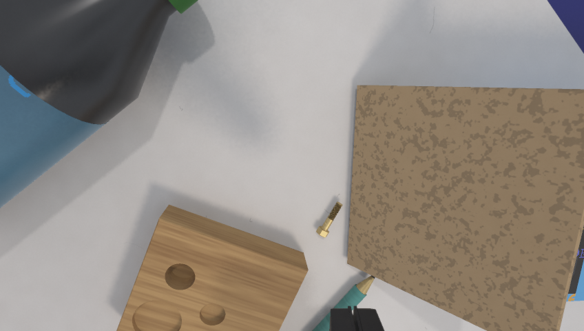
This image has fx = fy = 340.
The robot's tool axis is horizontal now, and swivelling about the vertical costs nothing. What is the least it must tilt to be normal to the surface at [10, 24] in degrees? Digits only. 77
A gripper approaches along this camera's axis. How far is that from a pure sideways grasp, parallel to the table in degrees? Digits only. 75
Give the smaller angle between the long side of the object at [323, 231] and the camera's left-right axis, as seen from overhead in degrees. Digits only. 61
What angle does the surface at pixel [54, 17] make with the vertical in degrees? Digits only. 64
